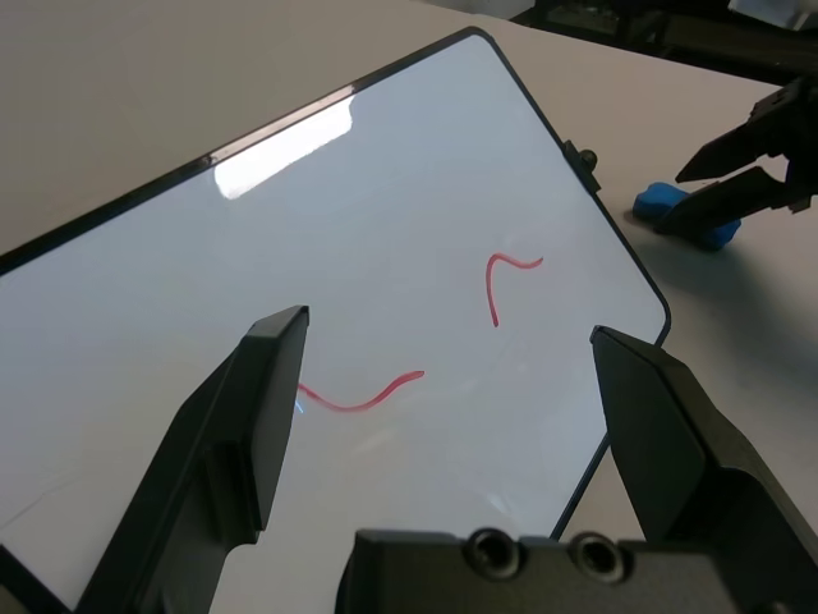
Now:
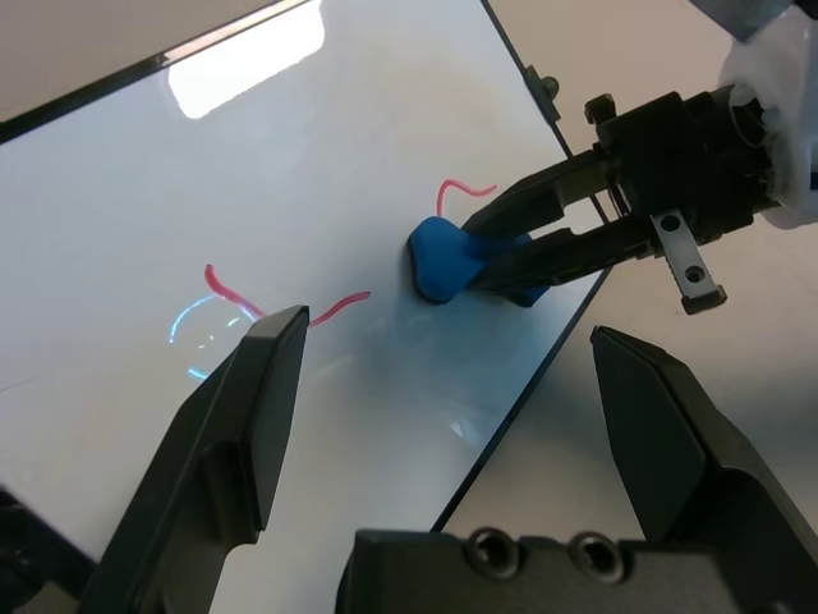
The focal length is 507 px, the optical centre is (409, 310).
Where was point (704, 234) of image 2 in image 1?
moved
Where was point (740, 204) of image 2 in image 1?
moved
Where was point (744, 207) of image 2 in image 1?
moved
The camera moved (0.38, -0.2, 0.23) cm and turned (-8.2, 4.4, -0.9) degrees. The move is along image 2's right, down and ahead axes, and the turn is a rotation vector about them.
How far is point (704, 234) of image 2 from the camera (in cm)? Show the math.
Same point in image 1: it moved, so can't triangulate
Depth ≈ 19.6 cm
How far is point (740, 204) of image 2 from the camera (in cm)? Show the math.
Same point in image 1: it moved, so can't triangulate
Depth ≈ 18.9 cm
